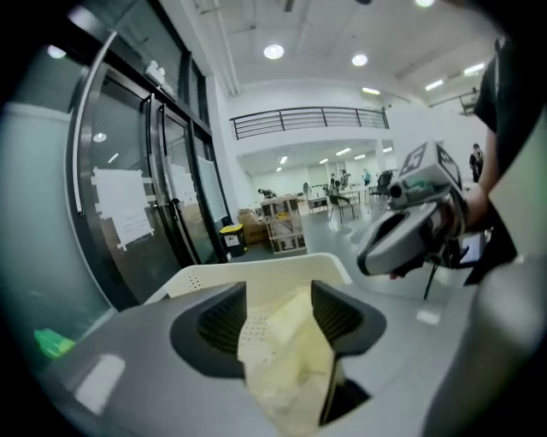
Give the depth of the basket at (257, 272) relative to the camera. Give it in centimeters. Answer in JSON. -> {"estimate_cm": 26}
Determine the additional camera distance of the surface at (270, 162) over the surface at (265, 152). Give it in centimeters. Answer in JSON. -> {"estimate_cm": 72}
Depth order question: does the surface at (273, 100) come after the surface at (273, 177) going away from the camera? Answer in JSON. -> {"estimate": false}
Distance, the basket at (257, 272) to the surface at (273, 177) (centimeters)? Answer in JSON. -> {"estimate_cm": 512}
I'd like the distance from the camera to the surface at (339, 131). Give it in centimeters. Answer in JSON. -> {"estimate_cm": 380}
